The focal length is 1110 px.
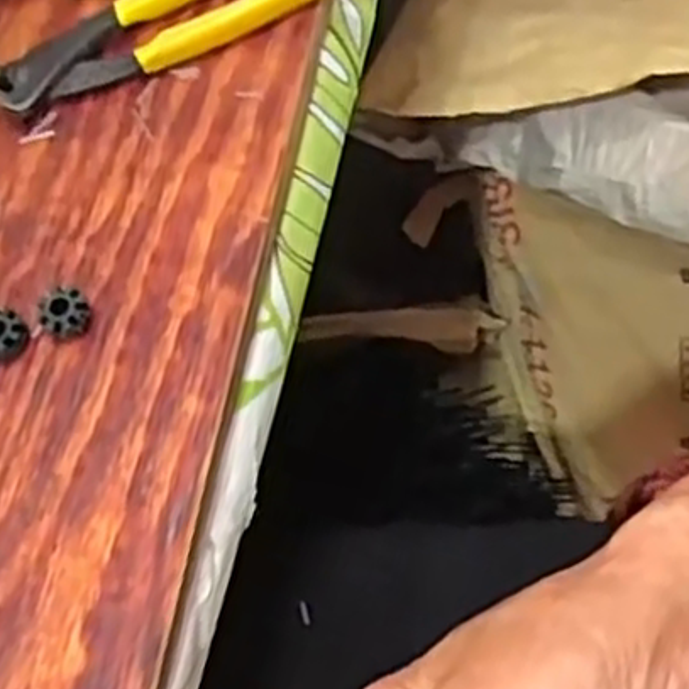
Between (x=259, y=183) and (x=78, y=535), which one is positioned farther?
(x=259, y=183)

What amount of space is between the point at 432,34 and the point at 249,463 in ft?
1.519

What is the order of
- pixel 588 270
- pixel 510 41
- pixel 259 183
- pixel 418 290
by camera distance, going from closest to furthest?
pixel 259 183
pixel 510 41
pixel 588 270
pixel 418 290

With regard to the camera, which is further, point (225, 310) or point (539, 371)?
point (539, 371)

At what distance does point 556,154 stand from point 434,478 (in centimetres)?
41.7

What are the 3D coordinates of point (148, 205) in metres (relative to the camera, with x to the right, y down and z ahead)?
(-0.080, -0.057, 0.462)

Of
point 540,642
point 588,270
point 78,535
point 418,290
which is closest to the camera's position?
point 540,642

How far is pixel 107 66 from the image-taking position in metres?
0.489

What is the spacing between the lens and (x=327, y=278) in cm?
121.9

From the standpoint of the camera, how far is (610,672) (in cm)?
25.5

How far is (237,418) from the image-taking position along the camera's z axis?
43.5 centimetres

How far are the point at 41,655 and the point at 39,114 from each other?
0.232 metres

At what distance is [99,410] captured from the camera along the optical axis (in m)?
0.422

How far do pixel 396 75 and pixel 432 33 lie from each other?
50 millimetres

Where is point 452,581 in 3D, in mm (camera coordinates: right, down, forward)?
(55, 119, 554)

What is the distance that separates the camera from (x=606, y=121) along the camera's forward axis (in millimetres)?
700

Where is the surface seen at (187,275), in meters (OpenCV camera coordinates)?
(-0.062, -0.027, 0.445)

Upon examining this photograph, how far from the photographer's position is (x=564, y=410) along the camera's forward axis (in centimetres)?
101.5

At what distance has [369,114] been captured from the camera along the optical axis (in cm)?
76.5

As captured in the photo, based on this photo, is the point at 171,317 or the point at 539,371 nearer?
the point at 171,317

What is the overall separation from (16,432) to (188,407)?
0.067 metres

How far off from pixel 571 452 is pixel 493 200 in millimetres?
257

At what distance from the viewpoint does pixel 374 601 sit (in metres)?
0.546
